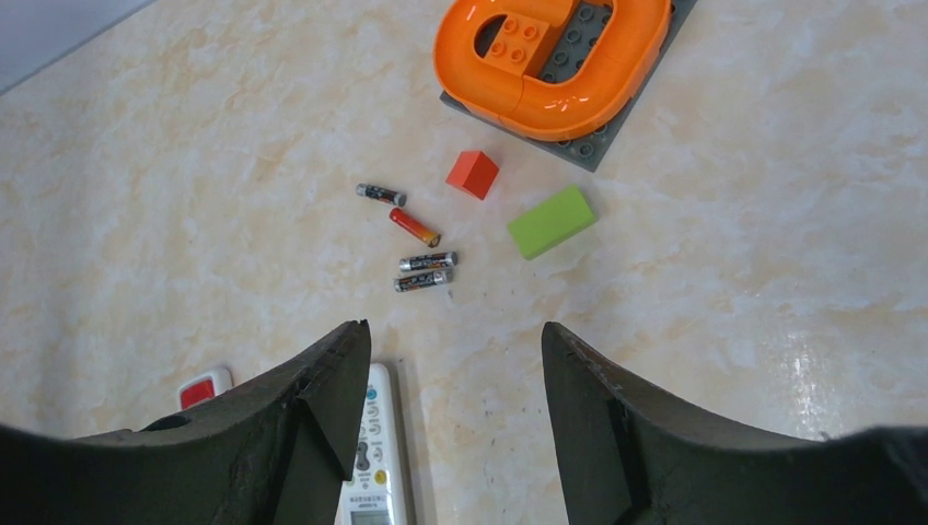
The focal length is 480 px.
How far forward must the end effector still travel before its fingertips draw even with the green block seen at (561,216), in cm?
13.0 centimeters
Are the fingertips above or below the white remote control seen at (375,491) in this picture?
Above
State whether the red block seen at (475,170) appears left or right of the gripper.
Right
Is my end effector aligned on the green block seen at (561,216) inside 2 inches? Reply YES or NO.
NO
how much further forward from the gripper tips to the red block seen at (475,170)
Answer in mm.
162 millimeters
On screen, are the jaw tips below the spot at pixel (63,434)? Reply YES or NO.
NO
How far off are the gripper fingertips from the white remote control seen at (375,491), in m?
0.208 meters
